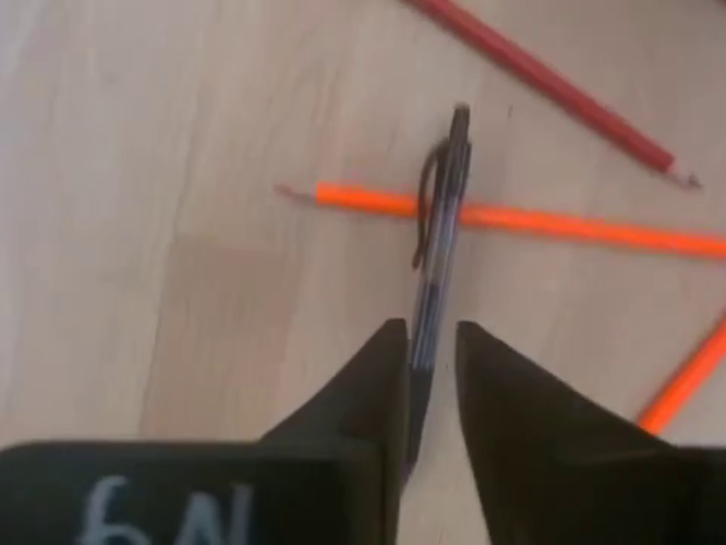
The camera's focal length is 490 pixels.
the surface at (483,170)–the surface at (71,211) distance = 143 millimeters.
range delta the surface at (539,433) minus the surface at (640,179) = -104 millimeters.
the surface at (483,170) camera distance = 171 millimeters.
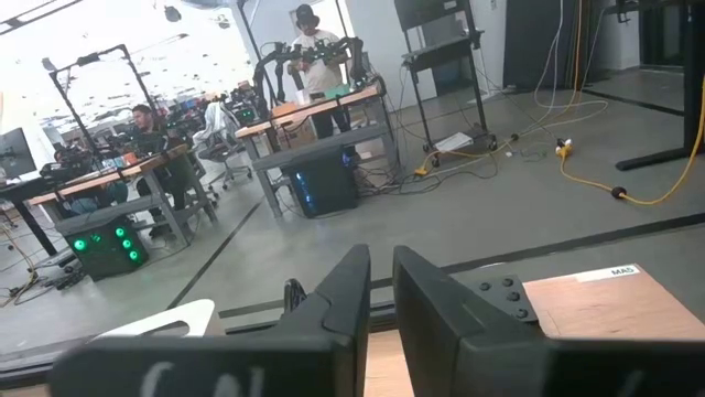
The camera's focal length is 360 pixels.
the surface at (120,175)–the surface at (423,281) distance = 3255 millimeters.
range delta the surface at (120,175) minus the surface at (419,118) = -1341 millimeters.
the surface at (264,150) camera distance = 2949 millimeters.
